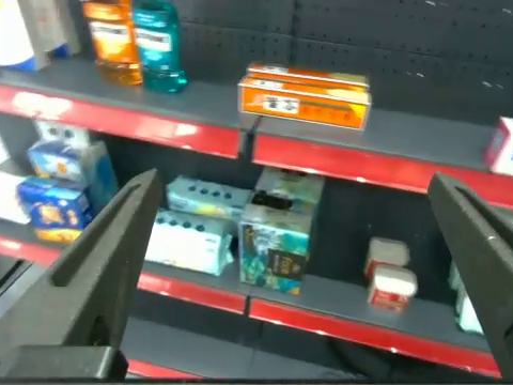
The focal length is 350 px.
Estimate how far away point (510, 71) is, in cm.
62.9
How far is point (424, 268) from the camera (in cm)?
83.2
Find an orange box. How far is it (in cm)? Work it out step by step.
Position in the image: (331, 106)
Edges: (239, 92), (367, 111)
Span in pixels = √((367 - 239)² + (111 - 92)²) = 129 px
Real span ≈ 18.7 cm
Distance = focal length × real span / span in pixels = 350 × 18.7 / 129 = 50.7 cm
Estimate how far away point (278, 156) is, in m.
0.488
